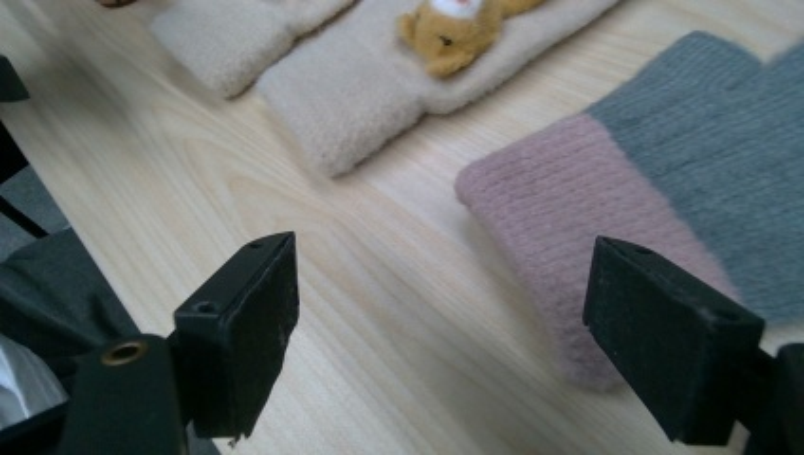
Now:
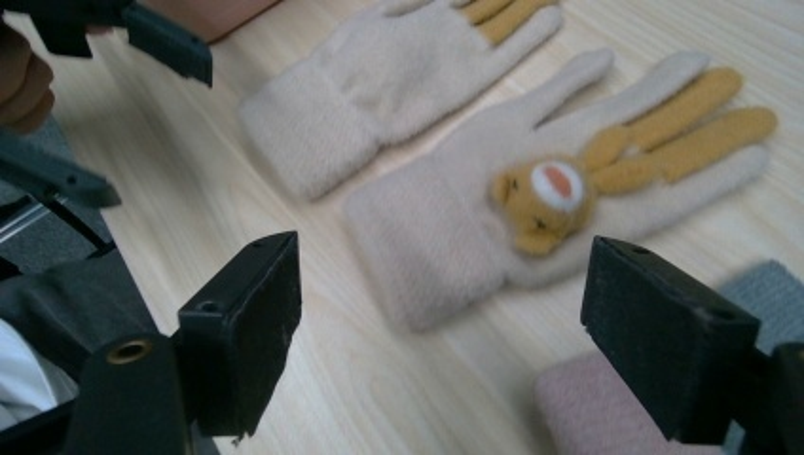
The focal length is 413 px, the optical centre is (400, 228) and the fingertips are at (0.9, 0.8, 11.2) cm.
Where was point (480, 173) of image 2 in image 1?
[387, 22]
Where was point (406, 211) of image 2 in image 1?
[316, 69]
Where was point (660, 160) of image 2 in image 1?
out of view
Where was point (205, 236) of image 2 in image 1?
[130, 153]
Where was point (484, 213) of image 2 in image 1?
[395, 56]
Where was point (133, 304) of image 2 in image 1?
[87, 261]
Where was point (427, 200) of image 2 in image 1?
[337, 56]
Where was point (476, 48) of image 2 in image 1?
out of view
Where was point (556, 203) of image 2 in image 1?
[454, 11]
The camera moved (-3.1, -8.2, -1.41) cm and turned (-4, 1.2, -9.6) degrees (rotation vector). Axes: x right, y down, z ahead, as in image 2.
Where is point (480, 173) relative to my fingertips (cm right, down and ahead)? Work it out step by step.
Match in image 1: (387, 22)
Lens distortion: small
Corrected for the turn = (387, 22) rotated by (4, -1.2, 9.6) degrees = (416, -15)
Disparity in y = -15 - 173 = -188 px
Pixels from centre = -15 - 228 = -243 px
Depth = (focal length * move down - pixels from centre * move ahead) / disparity = (413 * (-8.2) - (-243) * (-1.41)) / (-188) = (-3386.6 - 342.63) / (-188) = -3729.23 / (-188) = 19.8 cm
Right of the camera = (x - centre x) * depth / focal length = (480 - 400) * 19.8 / 413 = 3.8 cm
Down from the camera = (y - centre y) * depth / focal length = (173 - 228) * 19.8 / 413 = -2.6 cm
Offset = (right, down, depth) - fingertips = (3.8, -2.6, 19.8) - (0.9, 0.8, 11.2) = (2.9, -3.4, 8.6) cm
Between the fingers? no
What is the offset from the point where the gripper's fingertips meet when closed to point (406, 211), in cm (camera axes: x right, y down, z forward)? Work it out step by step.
Match in image 1: (316, 69)
Lens distortion: small
Corrected for the turn = (316, 69) rotated by (4, -1.2, 9.6) degrees = (335, 21)
Disparity in y = 21 - 211 = -190 px
Pixels from centre = 21 - 228 = -207 px
Depth = (focal length * move down - pixels from centre * move ahead) / disparity = (413 * (-8.2) - (-207) * (-1.41)) / (-190) = (-3386.6 - 291.87) / (-190) = -3678.47 / (-190) = 19.4 cm
Right of the camera = (x - centre x) * depth / focal length = (406 - 400) * 19.4 / 413 = 0.3 cm
Down from the camera = (y - centre y) * depth / focal length = (211 - 228) * 19.4 / 413 = -0.8 cm
Offset = (right, down, depth) - fingertips = (0.3, -0.8, 19.4) - (0.9, 0.8, 11.2) = (-0.6, -1.6, 8.2) cm
Between the fingers? no
